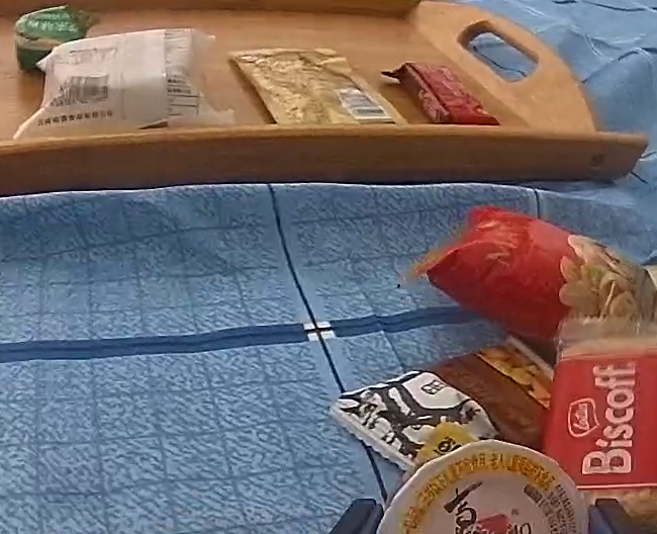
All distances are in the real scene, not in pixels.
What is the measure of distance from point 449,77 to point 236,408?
9.66 inches

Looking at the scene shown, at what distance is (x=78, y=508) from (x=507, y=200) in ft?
0.662

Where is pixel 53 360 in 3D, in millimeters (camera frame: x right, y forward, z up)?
(-82, 212, -26)

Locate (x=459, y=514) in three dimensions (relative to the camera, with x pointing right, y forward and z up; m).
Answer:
(0.024, 0.135, -0.046)

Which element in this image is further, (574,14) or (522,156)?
(574,14)

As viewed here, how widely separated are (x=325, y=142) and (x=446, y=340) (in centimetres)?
10.8

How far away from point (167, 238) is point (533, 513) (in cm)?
16.5

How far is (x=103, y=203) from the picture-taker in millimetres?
255

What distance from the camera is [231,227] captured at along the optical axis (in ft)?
0.867

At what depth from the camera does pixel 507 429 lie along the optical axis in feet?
0.618

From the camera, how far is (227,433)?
19.7cm

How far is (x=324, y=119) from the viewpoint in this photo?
35.1 centimetres

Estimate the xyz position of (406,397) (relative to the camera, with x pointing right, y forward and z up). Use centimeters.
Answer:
(2.0, 19.5, -3.4)

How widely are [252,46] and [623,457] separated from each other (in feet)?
1.147

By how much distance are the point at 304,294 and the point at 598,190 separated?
0.169 m

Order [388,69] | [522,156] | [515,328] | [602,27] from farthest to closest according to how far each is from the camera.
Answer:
[602,27] → [388,69] → [522,156] → [515,328]

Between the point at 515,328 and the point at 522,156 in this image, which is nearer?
the point at 515,328

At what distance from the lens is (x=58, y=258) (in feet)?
0.834

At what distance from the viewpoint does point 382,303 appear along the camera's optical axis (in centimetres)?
25.3

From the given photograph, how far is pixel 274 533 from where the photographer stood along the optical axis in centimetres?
17.1

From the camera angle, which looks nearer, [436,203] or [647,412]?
[647,412]

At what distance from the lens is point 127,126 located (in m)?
0.293

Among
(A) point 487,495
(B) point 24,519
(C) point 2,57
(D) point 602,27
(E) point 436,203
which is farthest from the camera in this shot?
(D) point 602,27
